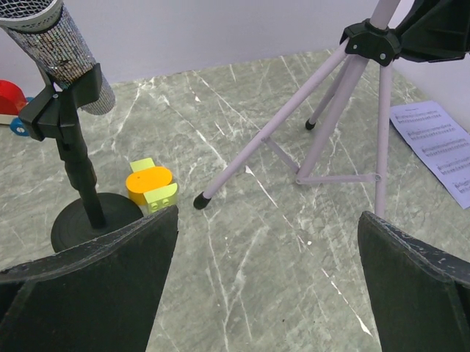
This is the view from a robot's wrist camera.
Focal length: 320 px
Operator: From the camera's view, is the microphone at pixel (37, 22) to the left of my hand?
Robot: Yes.
Operator: If the orange-and-yellow-green block at pixel (151, 187) were pushed to the microphone, would it move closer to the viewer or farther from the viewer?
Robot: closer
Operator: are the fingers sitting to the left of the orange-and-yellow-green block at pixel (151, 187)?
Robot: No.
Operator: The orange-and-yellow-green block at pixel (151, 187) is the goal: which vertical direction on screen gets the microphone there?
Robot: down
